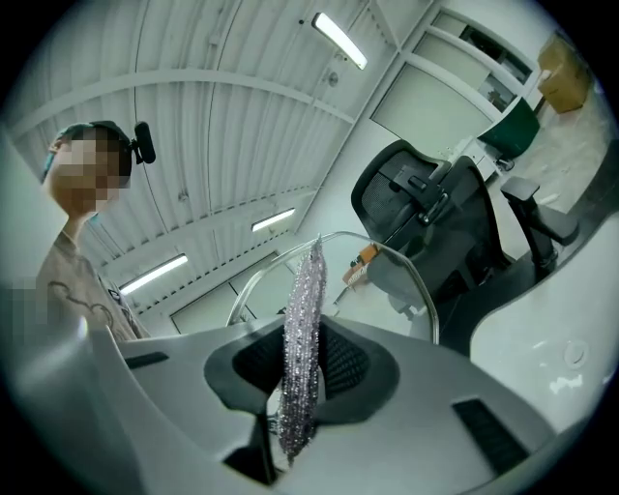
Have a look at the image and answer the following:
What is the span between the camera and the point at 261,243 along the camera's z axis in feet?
14.440

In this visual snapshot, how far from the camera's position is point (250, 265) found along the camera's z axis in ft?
13.058

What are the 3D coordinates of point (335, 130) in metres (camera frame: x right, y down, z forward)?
(0.559, -2.401, 2.580)

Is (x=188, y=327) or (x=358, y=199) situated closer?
(x=358, y=199)

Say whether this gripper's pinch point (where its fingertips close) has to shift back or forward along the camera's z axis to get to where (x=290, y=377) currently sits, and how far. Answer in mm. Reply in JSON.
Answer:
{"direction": "back", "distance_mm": 33}

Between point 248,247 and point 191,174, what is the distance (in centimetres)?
274.7

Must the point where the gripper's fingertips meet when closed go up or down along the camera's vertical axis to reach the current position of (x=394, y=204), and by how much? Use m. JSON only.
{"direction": "up", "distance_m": 0.164}

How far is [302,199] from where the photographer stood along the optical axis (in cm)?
404.9

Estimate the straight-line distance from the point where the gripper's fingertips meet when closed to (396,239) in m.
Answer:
0.349

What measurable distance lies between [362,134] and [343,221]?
7.143 feet

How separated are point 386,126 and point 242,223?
364.0 centimetres

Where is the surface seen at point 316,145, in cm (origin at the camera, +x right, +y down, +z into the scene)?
(17.0, -202.7, 265.5)

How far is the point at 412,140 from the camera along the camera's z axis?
6.937 ft

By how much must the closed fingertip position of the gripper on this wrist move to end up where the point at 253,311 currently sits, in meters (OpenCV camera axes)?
(-1.444, 1.744, 3.450)

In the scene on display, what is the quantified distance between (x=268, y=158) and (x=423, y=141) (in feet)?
9.445

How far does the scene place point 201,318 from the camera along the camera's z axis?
9.617 ft

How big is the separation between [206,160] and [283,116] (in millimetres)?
1198

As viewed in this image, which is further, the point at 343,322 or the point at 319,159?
the point at 319,159

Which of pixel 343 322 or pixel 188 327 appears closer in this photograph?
pixel 343 322

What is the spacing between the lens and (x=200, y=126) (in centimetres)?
103.4

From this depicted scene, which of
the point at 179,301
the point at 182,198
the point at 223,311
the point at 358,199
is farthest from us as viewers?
the point at 223,311

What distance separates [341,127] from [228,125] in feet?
8.013

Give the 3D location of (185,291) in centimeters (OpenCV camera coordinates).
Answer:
(-295.7, 113.3, 280.6)

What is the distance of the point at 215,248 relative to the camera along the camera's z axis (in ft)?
9.351

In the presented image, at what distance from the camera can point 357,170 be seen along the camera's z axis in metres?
3.078

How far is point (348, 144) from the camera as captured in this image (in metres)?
2.906

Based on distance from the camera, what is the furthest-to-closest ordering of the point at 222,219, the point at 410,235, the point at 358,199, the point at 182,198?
the point at 222,219 → the point at 182,198 → the point at 358,199 → the point at 410,235
